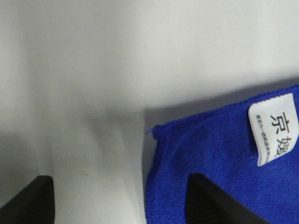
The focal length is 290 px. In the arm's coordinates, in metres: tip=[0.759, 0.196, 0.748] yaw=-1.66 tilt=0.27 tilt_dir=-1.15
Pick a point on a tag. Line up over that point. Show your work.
Tag: at (276, 129)
Going straight down, the gripper lands at: (108, 176)
Offset right in the picture: about 0.078 m
Offset up in the picture: about 0.024 m
Picture right, in the arm's axes = (cos(yaw), sin(yaw)) = (cos(-1.66), sin(-1.66)) = (-0.089, -0.996)
Picture up, in the arm's axes = (-sin(yaw), cos(yaw)) = (0.996, -0.089)
Move = offset right * picture right + offset up * picture up = 0.078 * (-0.089, -0.996) + 0.024 * (0.996, -0.089) = (0.017, -0.080) m
Target = tip + move = (0.759, 0.196) + (0.017, -0.080) = (0.776, 0.116) m
Distance to move = sqrt(0.017^2 + (-0.080)^2) = 0.082 m
Lined up before the move (within 0.02 m)? 0.082 >= 0.02, so no
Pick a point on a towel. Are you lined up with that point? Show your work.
Towel: at (208, 168)
Going straight down, the gripper lands at: (108, 176)
Offset right in the picture: about 0.049 m
Offset up in the picture: about 0.003 m
Picture right, in the arm's axes = (cos(yaw), sin(yaw)) = (cos(-1.66), sin(-1.66)) = (-0.089, -0.996)
Picture up, in the arm's axes = (-sin(yaw), cos(yaw)) = (0.996, -0.089)
Move = offset right * picture right + offset up * picture up = 0.049 * (-0.089, -0.996) + 0.003 * (0.996, -0.089) = (-0.001, -0.049) m
Target = tip + move = (0.759, 0.196) + (-0.001, -0.049) = (0.758, 0.147) m
Distance to move = sqrt((-0.001)^2 + (-0.049)^2) = 0.049 m
Lined up (within 0.02 m)? 0.049 >= 0.02, so no
